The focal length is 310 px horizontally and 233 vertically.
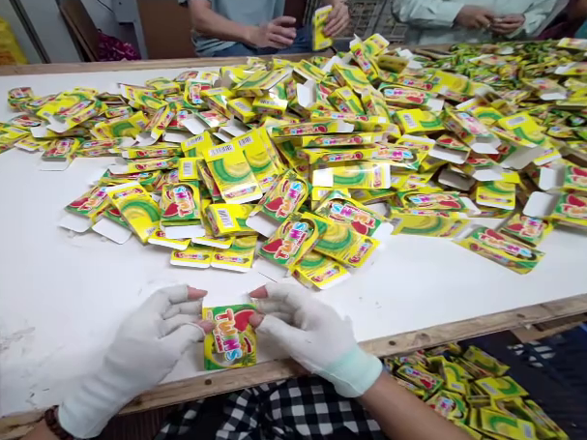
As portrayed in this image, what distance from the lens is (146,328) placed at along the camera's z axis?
0.25 meters

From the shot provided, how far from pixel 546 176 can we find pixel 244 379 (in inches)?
25.16

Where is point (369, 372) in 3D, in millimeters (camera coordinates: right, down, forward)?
(64, 176, 270)

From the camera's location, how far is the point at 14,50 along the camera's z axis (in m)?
1.65

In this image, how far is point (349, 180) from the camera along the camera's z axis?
0.50 meters

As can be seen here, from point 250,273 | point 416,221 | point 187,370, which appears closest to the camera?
point 187,370

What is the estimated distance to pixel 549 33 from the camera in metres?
1.82

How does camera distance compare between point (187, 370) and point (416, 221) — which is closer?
point (187, 370)

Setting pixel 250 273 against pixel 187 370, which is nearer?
pixel 187 370

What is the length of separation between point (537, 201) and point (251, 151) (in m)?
0.48

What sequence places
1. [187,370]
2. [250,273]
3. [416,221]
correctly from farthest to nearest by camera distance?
1. [416,221]
2. [250,273]
3. [187,370]

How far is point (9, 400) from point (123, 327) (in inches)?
6.88

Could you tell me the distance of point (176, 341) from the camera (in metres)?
0.26

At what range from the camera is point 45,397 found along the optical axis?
0.25 meters

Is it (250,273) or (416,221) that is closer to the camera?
(250,273)

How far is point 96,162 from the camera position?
55.3 centimetres

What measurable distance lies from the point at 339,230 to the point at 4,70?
45.81 inches

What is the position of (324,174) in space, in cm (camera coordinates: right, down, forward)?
(4.1, -8.8, 49.0)

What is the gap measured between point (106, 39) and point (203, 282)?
2.51 metres

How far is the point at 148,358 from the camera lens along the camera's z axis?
22.2 centimetres

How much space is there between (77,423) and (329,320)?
23.5 cm

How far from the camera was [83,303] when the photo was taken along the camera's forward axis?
0.34m

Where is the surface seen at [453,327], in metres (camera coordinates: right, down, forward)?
(0.180, 0.167, 0.384)
